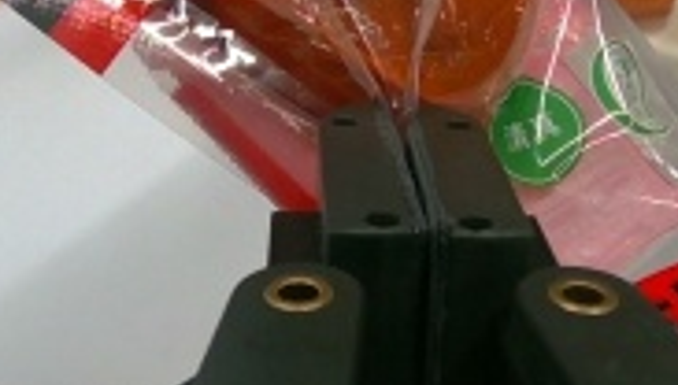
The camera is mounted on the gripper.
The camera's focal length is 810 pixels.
Tell me the distance from the camera to the spot at (5, 368). Give it in m. Leave out the unit. Answer: 0.243
What distance is there between the spot at (153, 275) and the spot at (5, 368) (m)? Leave out the unit. Answer: 0.053
I want to know how far the spot at (109, 57) is from the camera. Give it in m. Leave out the unit. Answer: 0.117
How much farther away does the spot at (61, 264) sit than the spot at (642, 272) (m)? Leave out the unit. Answer: 0.162
What depth does the camera see the spot at (261, 64) at (m)? Leave out the unit. Answer: 0.118
In the actual world, the spot at (642, 272) is how far from the spot at (594, 161) (m)? Leave out the unit. Answer: 0.020
